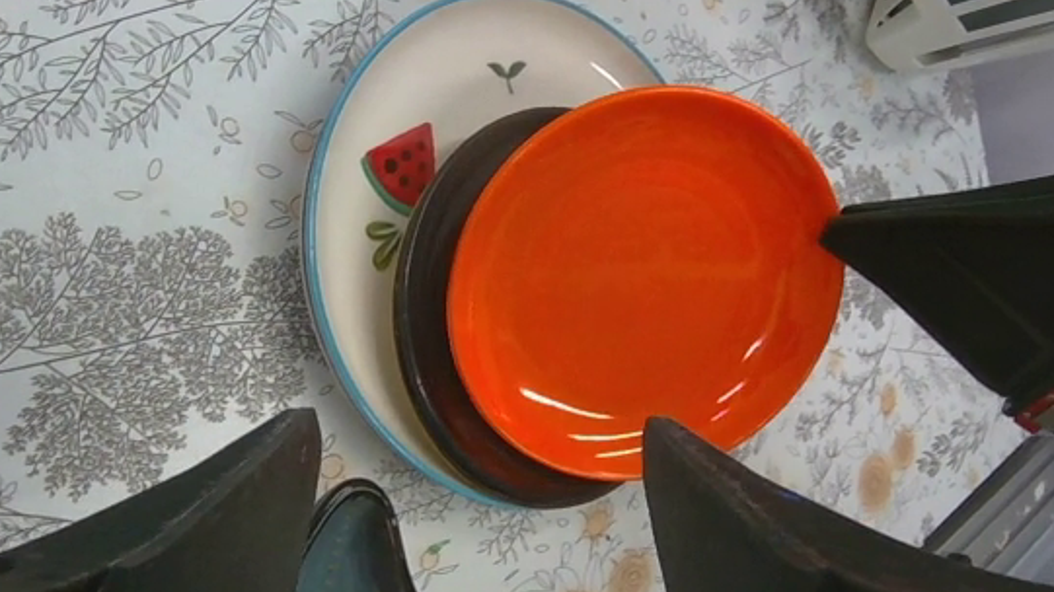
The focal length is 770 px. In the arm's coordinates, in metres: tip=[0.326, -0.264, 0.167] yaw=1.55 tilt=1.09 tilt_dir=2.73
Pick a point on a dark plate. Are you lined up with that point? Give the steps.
Dark plate: pixel (503, 470)
Spot straight below the gripper: (238, 419)
Offset right in the image ~ 0.081 m
Offset up in the image ~ -0.018 m
Image right, in the arm's axes = (cos(yaw), sin(yaw)) = (cos(1.55), sin(1.55)) = (0.021, 1.000)
Image up, in the arm's axes = (-sin(yaw), cos(yaw)) = (-1.000, 0.021)
Move = offset right * image right + offset up * image up = 0.081 * (0.021, 1.000) + (-0.018) * (-1.000, 0.021) = (0.020, 0.081) m
Target = tip + move = (0.326, -0.264) + (0.020, 0.081) = (0.346, -0.183) m
Length of the move = sqrt(0.020**2 + 0.081**2) = 0.083 m
Lined up (within 0.02 m)? 0.083 >= 0.02, so no
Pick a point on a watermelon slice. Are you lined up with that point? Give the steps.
Watermelon slice: pixel (398, 166)
Spot straight below the gripper: (238, 419)
Offset right in the image ~ 0.047 m
Offset up in the image ~ 0.092 m
Image right, in the arm's axes = (cos(yaw), sin(yaw)) = (cos(1.55), sin(1.55)) = (0.021, 1.000)
Image up, in the arm's axes = (-sin(yaw), cos(yaw)) = (-1.000, 0.021)
Move = offset right * image right + offset up * image up = 0.047 * (0.021, 1.000) + 0.092 * (-1.000, 0.021) = (-0.091, 0.049) m
Target = tip + move = (0.326, -0.264) + (-0.091, 0.049) = (0.235, -0.215) m
Length of the move = sqrt((-0.091)**2 + 0.049**2) = 0.103 m
Lined up (within 0.02 m)? 0.103 >= 0.02, so no
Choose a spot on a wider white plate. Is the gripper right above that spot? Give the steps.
Wider white plate: pixel (429, 71)
Spot straight below the gripper: (238, 419)
Offset right in the image ~ 0.056 m
Offset up in the image ~ 0.128 m
Image right, in the arm's axes = (cos(yaw), sin(yaw)) = (cos(1.55), sin(1.55)) = (0.021, 1.000)
Image up, in the arm's axes = (-sin(yaw), cos(yaw)) = (-1.000, 0.021)
Move = offset right * image right + offset up * image up = 0.056 * (0.021, 1.000) + 0.128 * (-1.000, 0.021) = (-0.127, 0.059) m
Target = tip + move = (0.326, -0.264) + (-0.127, 0.059) = (0.199, -0.205) m
Length of the move = sqrt((-0.127)**2 + 0.059**2) = 0.140 m
Lined up (within 0.02 m)? 0.140 >= 0.02, so no
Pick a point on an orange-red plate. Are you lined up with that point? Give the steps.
Orange-red plate: pixel (641, 265)
Spot straight below the gripper: (238, 419)
Offset right in the image ~ 0.128 m
Offset up in the image ~ 0.058 m
Image right, in the arm's axes = (cos(yaw), sin(yaw)) = (cos(1.55), sin(1.55)) = (0.021, 1.000)
Image up, in the arm's axes = (-sin(yaw), cos(yaw)) = (-1.000, 0.021)
Move = offset right * image right + offset up * image up = 0.128 * (0.021, 1.000) + 0.058 * (-1.000, 0.021) = (-0.055, 0.129) m
Target = tip + move = (0.326, -0.264) + (-0.055, 0.129) = (0.271, -0.135) m
Length of the move = sqrt((-0.055)**2 + 0.129**2) = 0.140 m
Lined up (within 0.02 m)? 0.140 >= 0.02, so no
